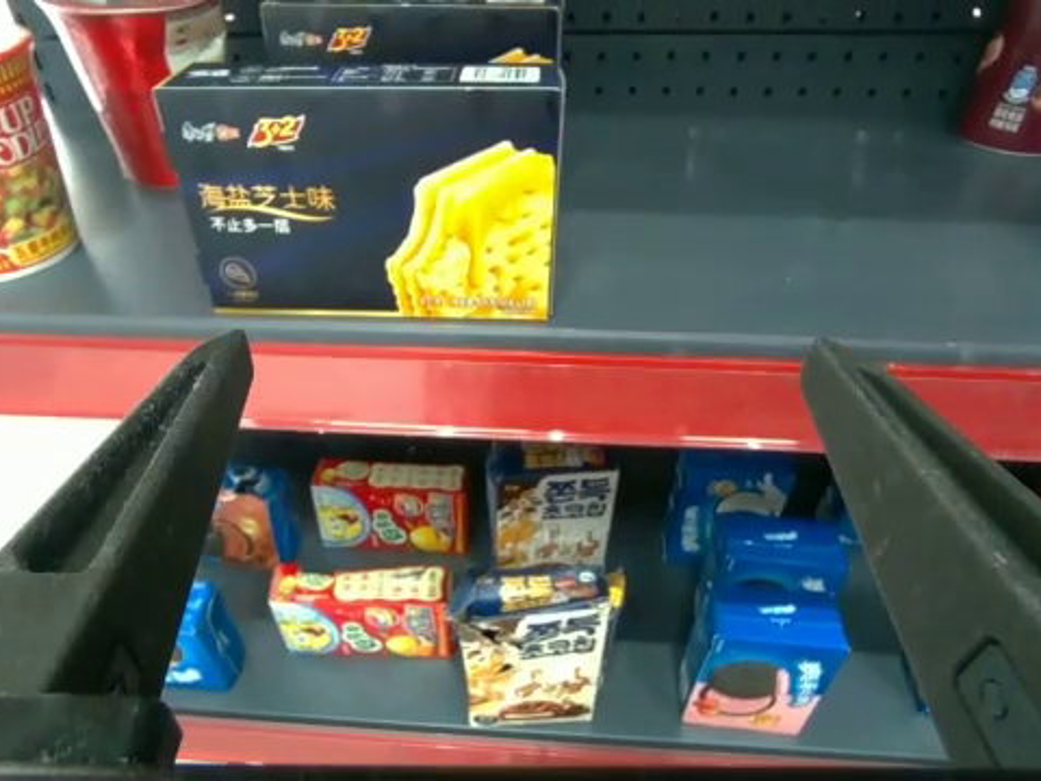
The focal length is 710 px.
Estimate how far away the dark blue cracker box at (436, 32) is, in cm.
38.2
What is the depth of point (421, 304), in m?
0.328
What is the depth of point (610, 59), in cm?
50.9
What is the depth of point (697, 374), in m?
0.315
